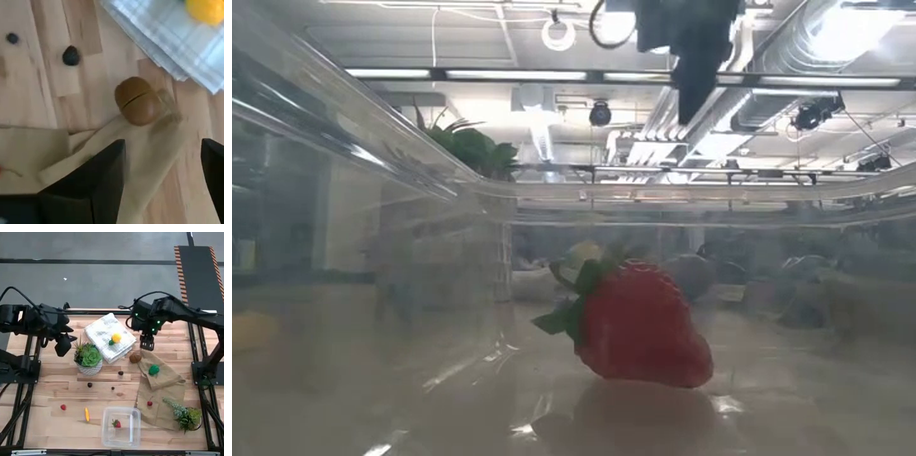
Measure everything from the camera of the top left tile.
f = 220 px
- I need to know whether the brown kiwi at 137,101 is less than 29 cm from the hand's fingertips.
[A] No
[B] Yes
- [B]
